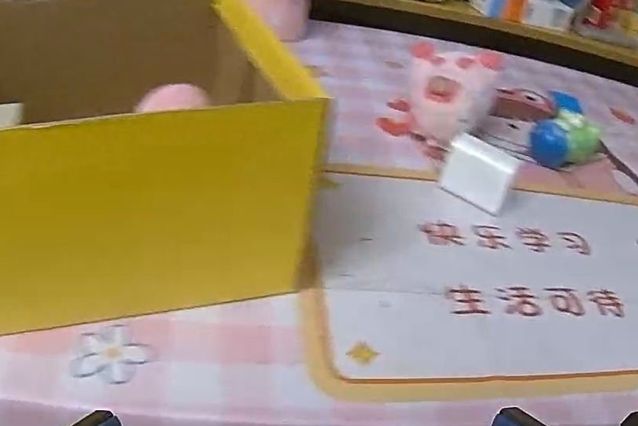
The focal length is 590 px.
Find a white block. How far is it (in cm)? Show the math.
Pixel: (480, 172)
Opposite edges: (446, 157), (509, 188)
Size in the image = √((509 - 446)² + (188 - 157)²) = 70 px
True size ≈ 5.2 cm
Distance = focal length · true size / size in the image = 590 · 5.2 / 70 = 43.8 cm
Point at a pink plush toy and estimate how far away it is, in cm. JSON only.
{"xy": [160, 94], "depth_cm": 31.5}
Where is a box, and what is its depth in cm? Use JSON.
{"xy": [91, 211], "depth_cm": 24.7}
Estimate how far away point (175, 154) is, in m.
0.243
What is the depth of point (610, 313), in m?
0.363
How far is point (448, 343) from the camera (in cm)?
32.2
